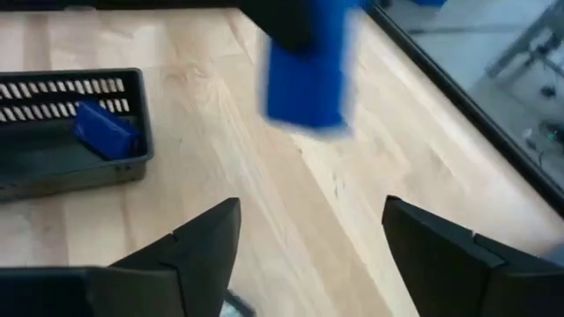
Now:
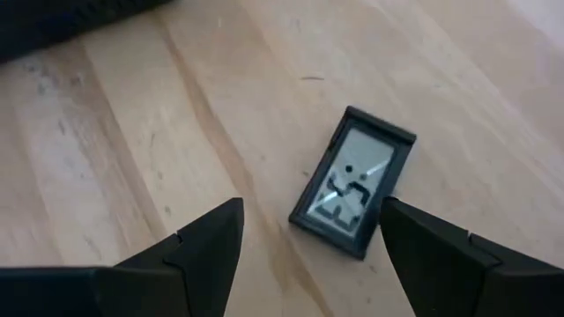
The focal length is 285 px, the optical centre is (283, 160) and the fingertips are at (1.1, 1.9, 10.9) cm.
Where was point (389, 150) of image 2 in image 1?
out of view
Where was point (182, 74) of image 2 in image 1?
[125, 230]
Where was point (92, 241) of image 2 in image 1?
out of view
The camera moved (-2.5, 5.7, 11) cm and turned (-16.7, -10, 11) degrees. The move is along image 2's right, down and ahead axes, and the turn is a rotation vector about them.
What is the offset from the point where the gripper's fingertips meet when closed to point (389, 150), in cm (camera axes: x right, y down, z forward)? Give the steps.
In image 1: out of view, so can't triangulate
Depth by eye ≈ 13.0 cm
Right of the camera = (x - centre x) · depth / focal length = (389 - 283) · 13.0 / 285 = 4.8 cm
Down from the camera = (y - centre y) · depth / focal length = (150 - 160) · 13.0 / 285 = -0.5 cm
Offset = (right, down, depth) - fingertips = (4.8, -0.5, 13.0) - (1.1, 1.9, 10.9) = (3.7, -2.4, 2.1) cm
Between the fingers? no
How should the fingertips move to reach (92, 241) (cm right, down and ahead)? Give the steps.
In image 1: out of view, so can't triangulate
Depth by eye ≈ 12.7 cm
Right of the camera = (x - centre x) · depth / focal length = (92 - 283) · 12.7 / 285 = -8.5 cm
Down from the camera = (y - centre y) · depth / focal length = (241 - 160) · 12.7 / 285 = 3.6 cm
Offset = (right, down, depth) - fingertips = (-8.5, 3.6, 12.7) - (1.1, 1.9, 10.9) = (-9.6, 1.7, 1.8) cm
Between the fingers? no
